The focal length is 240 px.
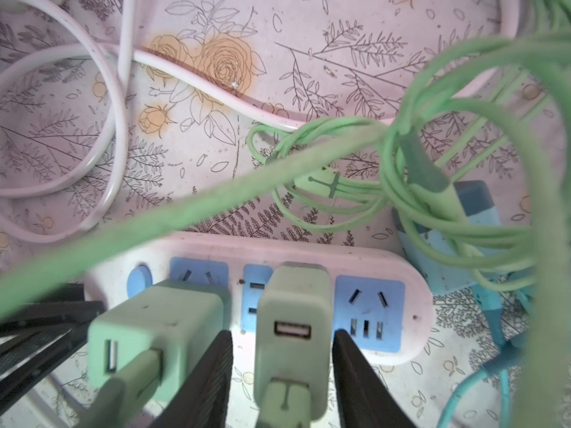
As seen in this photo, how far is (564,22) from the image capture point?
0.426ft

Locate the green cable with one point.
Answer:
(166, 222)

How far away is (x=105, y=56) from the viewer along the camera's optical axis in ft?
0.477

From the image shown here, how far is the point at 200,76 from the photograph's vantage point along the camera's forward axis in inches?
5.92

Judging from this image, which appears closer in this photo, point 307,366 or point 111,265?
point 307,366

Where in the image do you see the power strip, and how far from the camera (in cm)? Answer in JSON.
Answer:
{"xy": [421, 307], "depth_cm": 12.0}

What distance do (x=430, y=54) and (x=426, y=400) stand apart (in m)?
0.195

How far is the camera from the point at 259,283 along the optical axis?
0.416ft

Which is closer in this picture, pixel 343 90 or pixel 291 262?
pixel 291 262

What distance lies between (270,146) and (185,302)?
9.7 centimetres

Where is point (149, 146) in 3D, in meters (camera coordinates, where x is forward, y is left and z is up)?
(0.162, 0.093, 0.043)

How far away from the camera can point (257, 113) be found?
14.4 centimetres

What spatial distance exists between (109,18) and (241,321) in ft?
0.677

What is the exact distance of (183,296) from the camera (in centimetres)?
11.3

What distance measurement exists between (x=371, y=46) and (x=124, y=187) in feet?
0.598

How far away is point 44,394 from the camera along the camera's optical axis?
179 millimetres

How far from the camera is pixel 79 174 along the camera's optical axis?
163mm

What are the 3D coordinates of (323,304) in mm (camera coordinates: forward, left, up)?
(81, -13, -28)

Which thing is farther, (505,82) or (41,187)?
(41,187)
